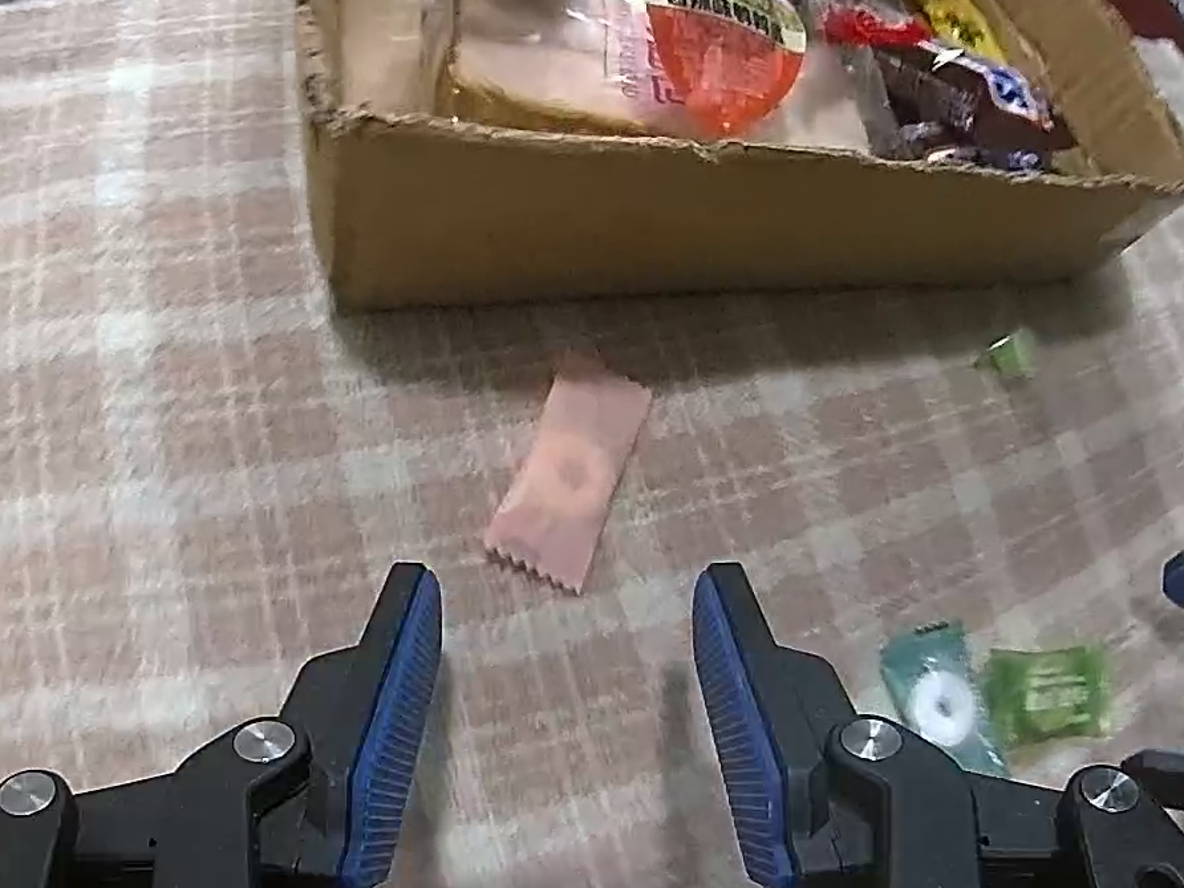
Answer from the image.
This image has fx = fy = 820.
### From the pink sachet, which vertical direction in the image leads to the cardboard box @ column 424, row 209? Say up or down.
up

### Does the pink sachet have a width below 40mm? Return a boolean.
true

